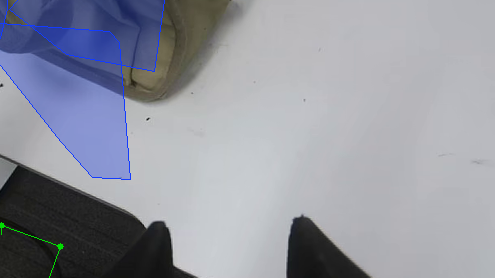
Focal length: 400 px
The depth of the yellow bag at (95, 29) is 0.338 m.
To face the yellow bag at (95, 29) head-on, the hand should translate 0.108 m left and 0.040 m up.
